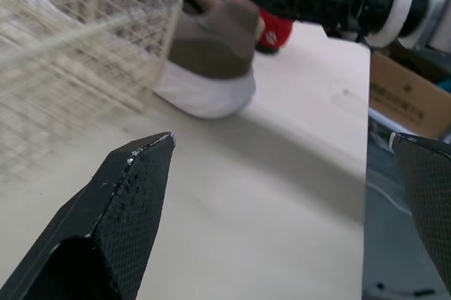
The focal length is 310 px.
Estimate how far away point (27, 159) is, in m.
0.190
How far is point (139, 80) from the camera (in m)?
0.254
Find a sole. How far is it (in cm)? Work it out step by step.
Pixel: (206, 99)
Opposite edges: (155, 87), (251, 97)
Size in pixels = sqrt((251 - 155)^2 + (97 - 87)^2) = 97 px
Real size: about 8.8 cm
Distance = focal length * real size / size in pixels = 310 * 8.8 / 97 = 28.1 cm
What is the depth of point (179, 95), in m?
0.267
